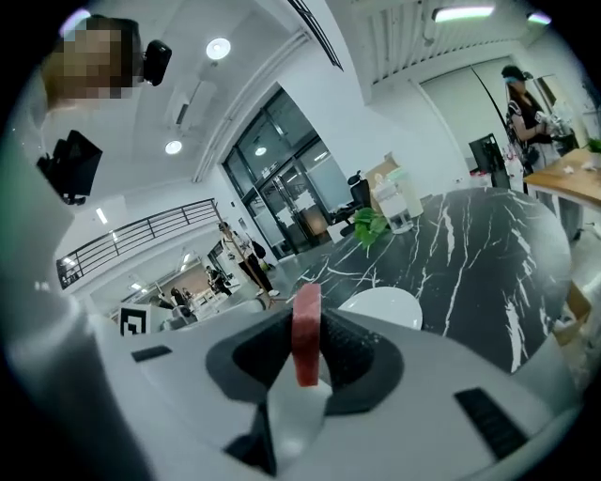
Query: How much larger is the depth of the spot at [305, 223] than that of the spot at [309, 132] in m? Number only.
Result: 1.13
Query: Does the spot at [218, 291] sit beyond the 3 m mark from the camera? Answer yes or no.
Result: yes
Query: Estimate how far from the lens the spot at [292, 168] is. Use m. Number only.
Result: 3.67
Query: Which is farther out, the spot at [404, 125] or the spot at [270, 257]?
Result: spot at [270, 257]
